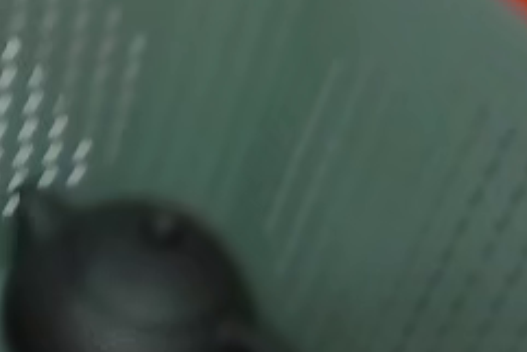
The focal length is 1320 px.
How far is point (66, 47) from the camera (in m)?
0.388
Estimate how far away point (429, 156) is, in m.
0.374
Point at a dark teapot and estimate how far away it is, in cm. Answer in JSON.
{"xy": [132, 329], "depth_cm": 38.8}
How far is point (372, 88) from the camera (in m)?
0.387
